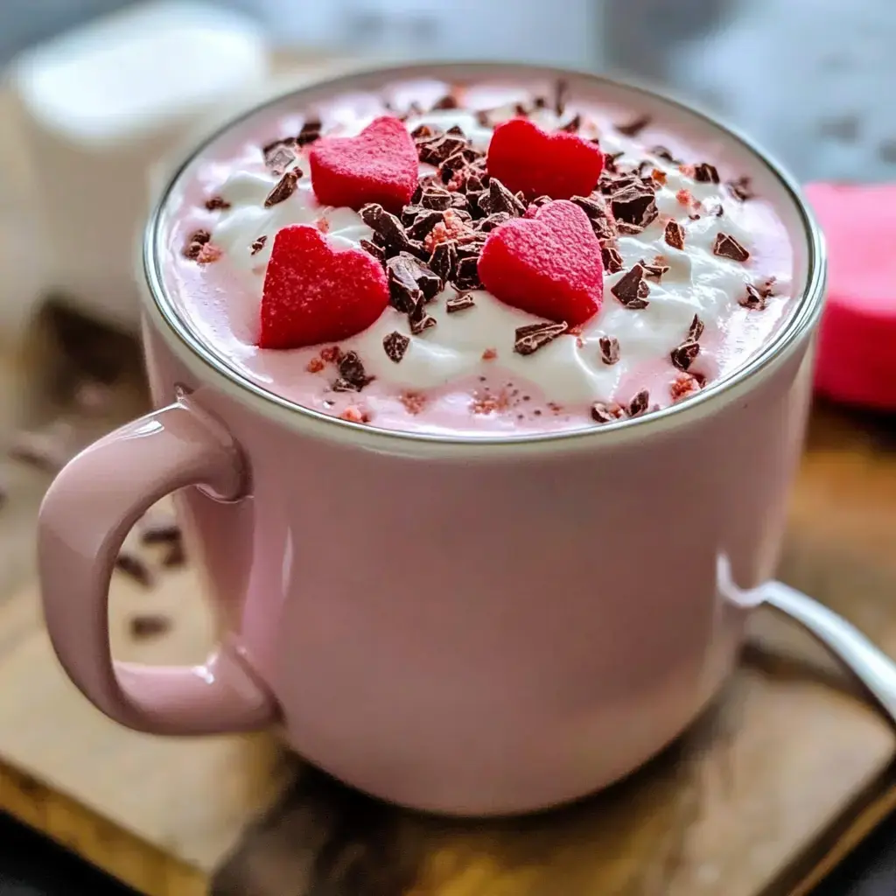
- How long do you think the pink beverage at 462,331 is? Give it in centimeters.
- That's around 8.4 centimeters.
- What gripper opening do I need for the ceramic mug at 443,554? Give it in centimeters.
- Around 9.5 centimeters, I'd say.
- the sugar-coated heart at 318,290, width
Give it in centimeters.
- Around 1.6 centimeters, I'd say.
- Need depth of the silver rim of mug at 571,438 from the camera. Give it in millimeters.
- Depth: 218 millimeters.
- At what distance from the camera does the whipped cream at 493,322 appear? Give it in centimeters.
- The camera is 23.6 centimeters from the whipped cream at 493,322.
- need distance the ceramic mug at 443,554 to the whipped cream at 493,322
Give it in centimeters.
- It's about 3.2 centimeters.
